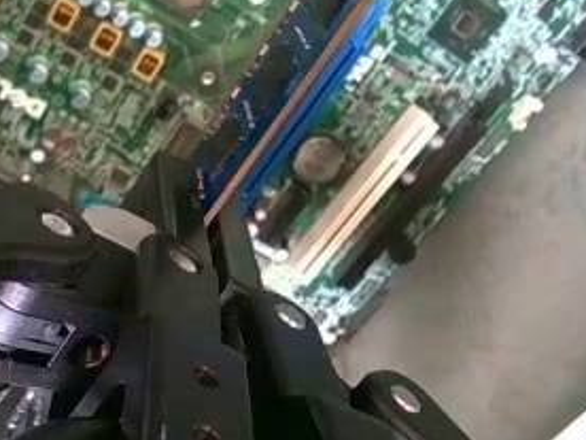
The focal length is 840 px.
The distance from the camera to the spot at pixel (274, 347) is 114 mm.
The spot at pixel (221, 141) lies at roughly 158 mm from the camera.
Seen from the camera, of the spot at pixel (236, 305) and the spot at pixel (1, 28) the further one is the spot at pixel (1, 28).
